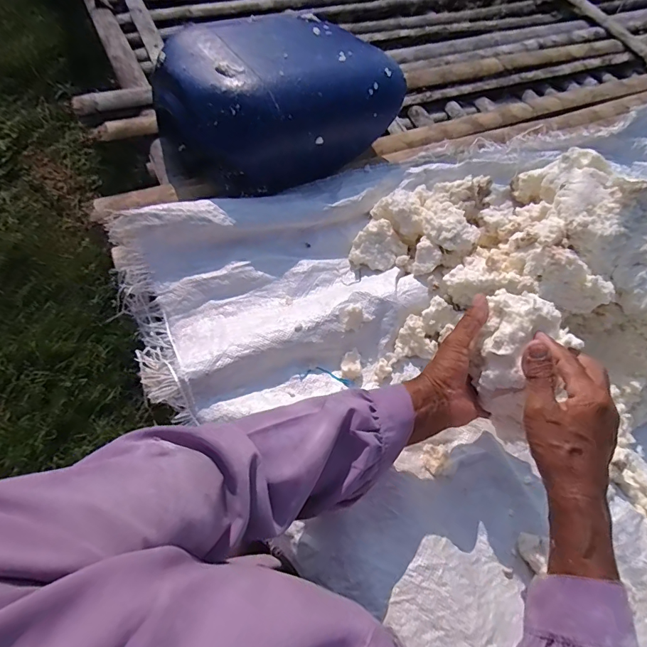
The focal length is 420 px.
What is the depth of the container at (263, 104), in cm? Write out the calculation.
Opposite edges: (152, 104), (403, 104)
Actual size ≈ 38.8 cm
Size in the image = 403 - 152 = 251 px
Depth = focal length * actual size / size in the image = 420 * 38.8 / 251 = 64.9 cm
